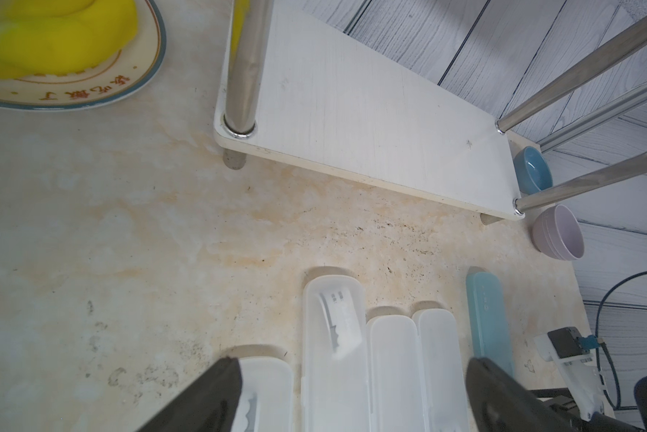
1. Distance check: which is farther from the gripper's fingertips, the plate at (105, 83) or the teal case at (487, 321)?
the teal case
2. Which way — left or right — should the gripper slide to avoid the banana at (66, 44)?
right
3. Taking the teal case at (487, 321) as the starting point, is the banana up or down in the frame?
up
